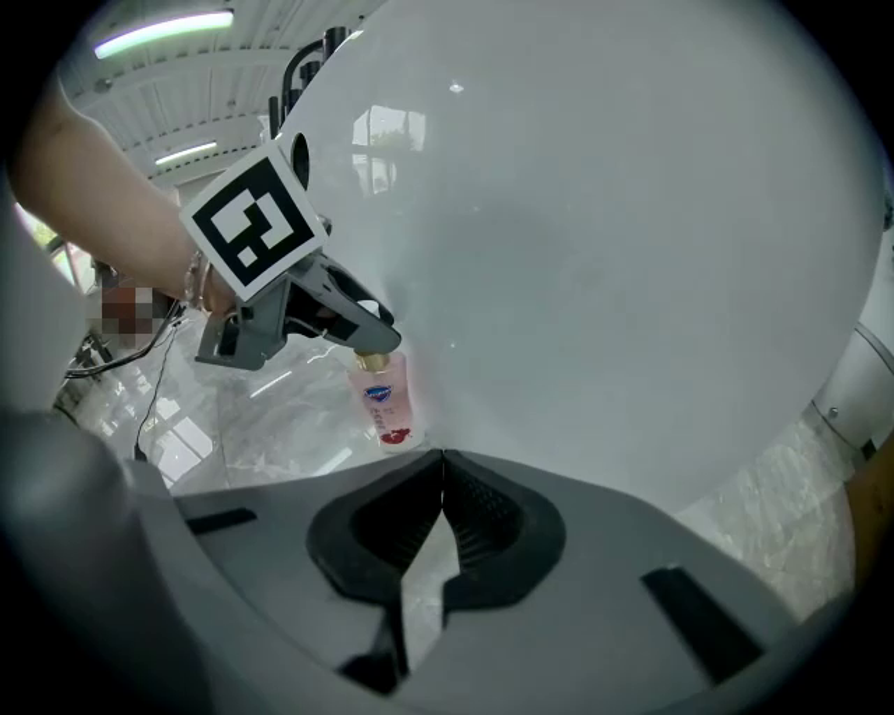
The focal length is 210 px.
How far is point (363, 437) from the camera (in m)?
0.365
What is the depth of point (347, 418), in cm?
39.8
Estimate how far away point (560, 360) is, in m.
0.141
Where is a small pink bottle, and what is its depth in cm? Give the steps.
Pixel: (393, 428)
Edge pixels: (363, 405), (408, 397)
Size in the image = sqrt((408 - 363)^2 + (405 - 397)^2) = 46 px
Physical size ≈ 6.0 cm
Distance from the camera = focal length * physical size / size in the image = 210 * 6.0 / 46 = 27.4 cm
